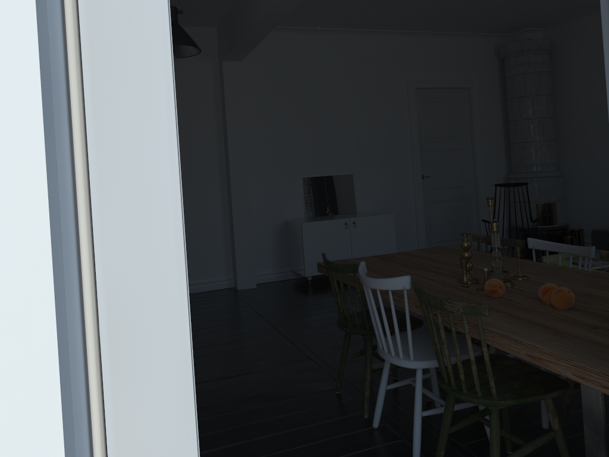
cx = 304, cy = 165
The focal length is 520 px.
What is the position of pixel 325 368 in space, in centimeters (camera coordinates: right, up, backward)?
(14, -135, -350)

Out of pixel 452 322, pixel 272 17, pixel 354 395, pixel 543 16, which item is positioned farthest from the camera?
pixel 543 16

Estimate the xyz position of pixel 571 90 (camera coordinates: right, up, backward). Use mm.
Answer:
(3654, 1039, -7173)

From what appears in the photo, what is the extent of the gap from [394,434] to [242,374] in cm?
126

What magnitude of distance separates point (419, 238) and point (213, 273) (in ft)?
9.25

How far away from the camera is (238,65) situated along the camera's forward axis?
20.1 feet

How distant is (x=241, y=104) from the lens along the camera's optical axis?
6124 millimetres

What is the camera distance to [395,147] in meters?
7.05

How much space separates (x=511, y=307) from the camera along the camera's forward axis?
2.15m

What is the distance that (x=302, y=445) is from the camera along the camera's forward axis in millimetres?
2546

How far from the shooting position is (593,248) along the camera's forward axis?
2.68 meters

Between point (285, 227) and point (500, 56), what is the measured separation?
3.98 metres

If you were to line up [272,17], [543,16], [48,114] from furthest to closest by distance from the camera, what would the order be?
[543,16] → [272,17] → [48,114]

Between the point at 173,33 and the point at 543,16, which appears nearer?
the point at 173,33

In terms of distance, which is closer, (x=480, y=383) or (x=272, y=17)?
(x=480, y=383)

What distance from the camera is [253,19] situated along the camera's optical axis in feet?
15.6

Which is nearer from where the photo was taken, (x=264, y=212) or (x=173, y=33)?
(x=173, y=33)

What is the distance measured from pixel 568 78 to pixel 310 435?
20.9ft

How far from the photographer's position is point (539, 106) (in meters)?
7.15

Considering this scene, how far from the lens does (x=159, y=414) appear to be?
287mm

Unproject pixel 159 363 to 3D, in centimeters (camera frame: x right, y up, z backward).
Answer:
(-8, -11, -29)

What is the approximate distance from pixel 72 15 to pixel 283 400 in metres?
3.11

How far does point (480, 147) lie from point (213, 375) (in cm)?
536
